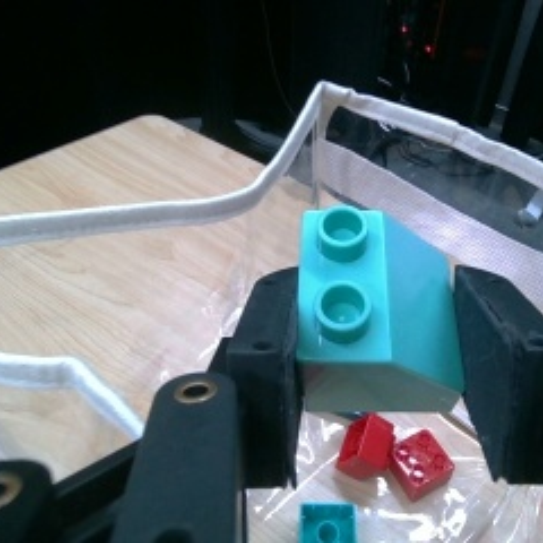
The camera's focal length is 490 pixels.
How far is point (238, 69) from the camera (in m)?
1.630
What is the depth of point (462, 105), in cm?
196.1
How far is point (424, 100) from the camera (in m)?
2.033
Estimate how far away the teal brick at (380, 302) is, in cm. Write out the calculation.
Real span ≈ 4.0 cm
Endpoints: (380, 211), (380, 410)
Apparent span = 410 - 211 = 199 px
Depth = focal length * real span / apparent span = 490 * 4.0 / 199 = 9.8 cm
